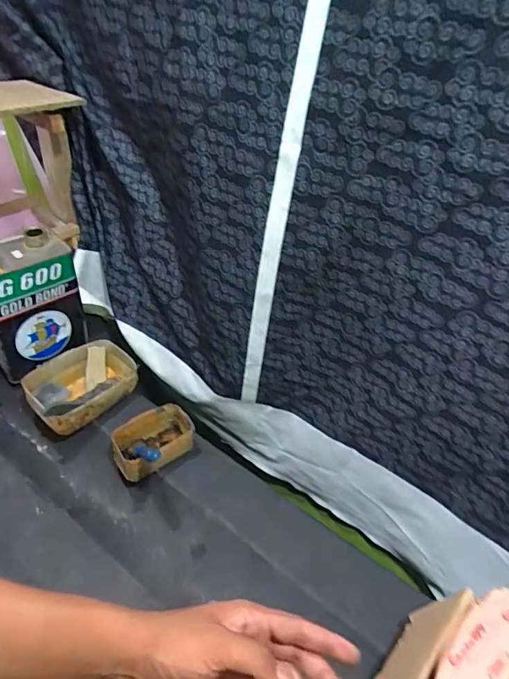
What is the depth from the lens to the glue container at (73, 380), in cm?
80.1
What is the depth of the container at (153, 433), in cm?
72.3
